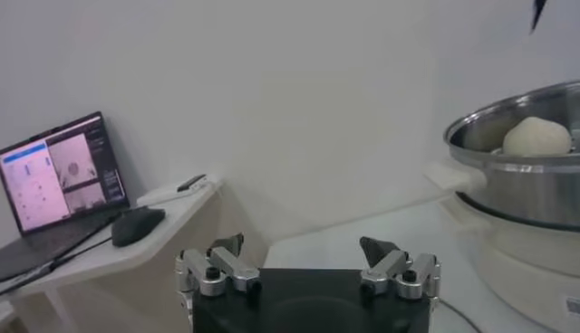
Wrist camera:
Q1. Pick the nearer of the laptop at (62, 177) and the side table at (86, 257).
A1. side table

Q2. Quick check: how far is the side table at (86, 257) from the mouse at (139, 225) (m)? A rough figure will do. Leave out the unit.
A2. 0.10

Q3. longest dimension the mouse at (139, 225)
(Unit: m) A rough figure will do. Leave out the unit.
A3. 0.09

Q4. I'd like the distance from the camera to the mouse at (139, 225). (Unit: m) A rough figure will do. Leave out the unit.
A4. 0.49

